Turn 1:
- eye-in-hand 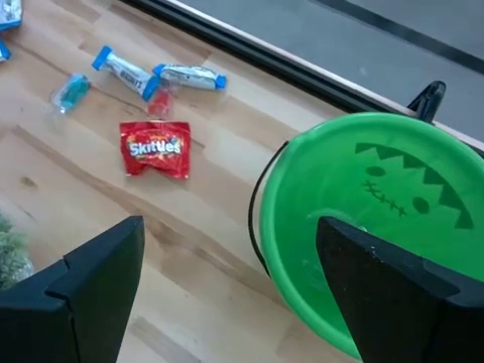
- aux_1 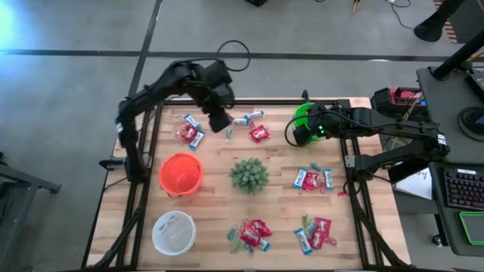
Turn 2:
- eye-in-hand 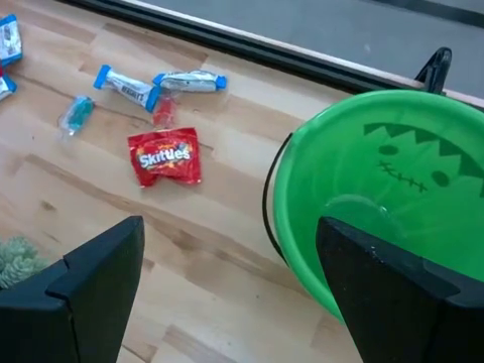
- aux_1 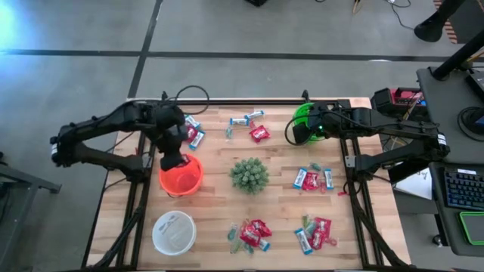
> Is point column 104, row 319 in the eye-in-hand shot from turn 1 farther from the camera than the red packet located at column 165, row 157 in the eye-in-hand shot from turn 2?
Nope.
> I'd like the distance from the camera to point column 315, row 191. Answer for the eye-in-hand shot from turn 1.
Around 0.330 m.
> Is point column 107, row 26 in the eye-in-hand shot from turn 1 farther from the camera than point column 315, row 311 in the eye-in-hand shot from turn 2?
Yep.
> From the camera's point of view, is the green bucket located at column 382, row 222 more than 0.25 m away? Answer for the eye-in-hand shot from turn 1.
Yep.
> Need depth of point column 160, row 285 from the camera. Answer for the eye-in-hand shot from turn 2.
Around 0.338 m.
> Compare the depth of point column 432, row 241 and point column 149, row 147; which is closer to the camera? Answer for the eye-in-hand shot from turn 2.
Point column 432, row 241.
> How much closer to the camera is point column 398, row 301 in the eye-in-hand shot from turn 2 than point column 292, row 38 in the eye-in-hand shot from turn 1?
1.423 m.
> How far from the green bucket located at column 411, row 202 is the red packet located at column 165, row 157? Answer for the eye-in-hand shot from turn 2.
Around 0.253 m.
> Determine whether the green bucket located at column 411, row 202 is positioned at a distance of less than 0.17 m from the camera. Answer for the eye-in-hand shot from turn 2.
Nope.
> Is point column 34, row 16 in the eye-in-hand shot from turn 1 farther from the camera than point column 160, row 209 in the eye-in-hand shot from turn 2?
Yep.
